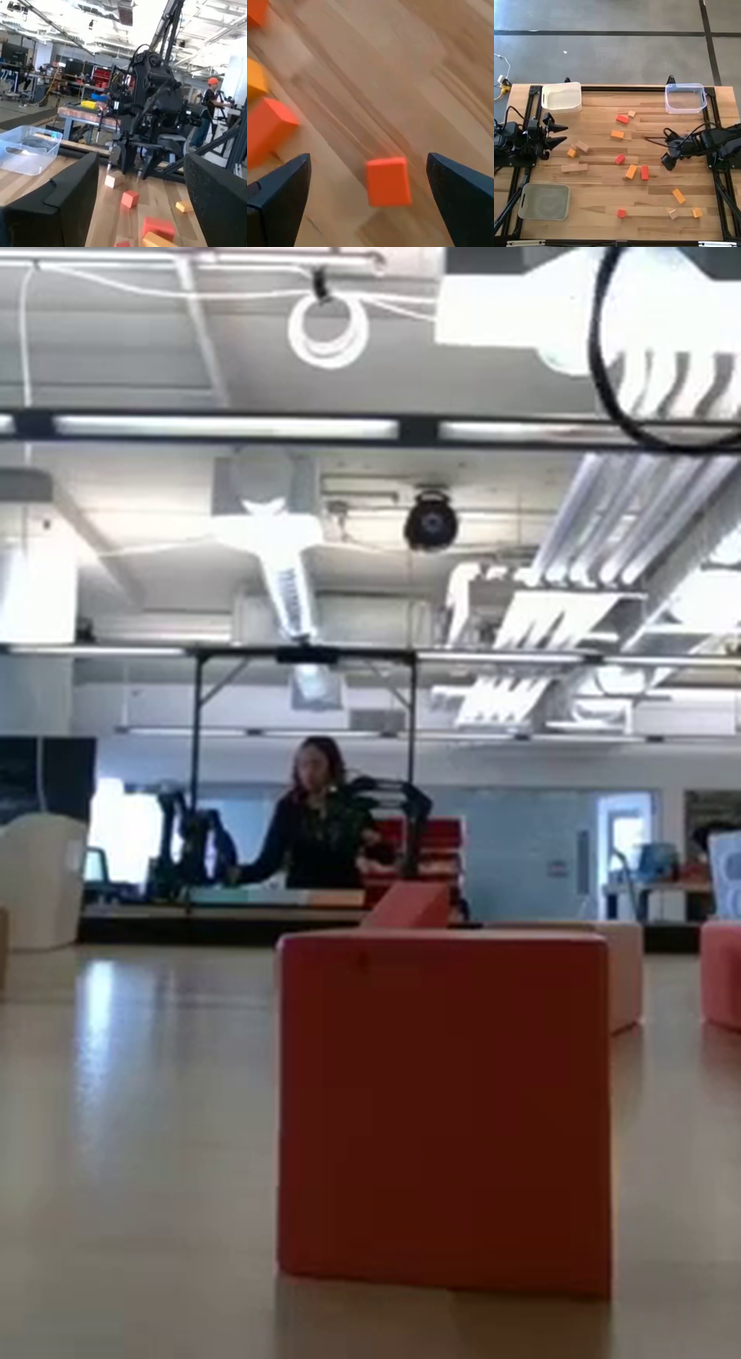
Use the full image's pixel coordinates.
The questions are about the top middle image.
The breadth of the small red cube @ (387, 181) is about 3.3 centimetres.
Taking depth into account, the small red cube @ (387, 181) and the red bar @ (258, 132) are 10.9 centimetres apart.
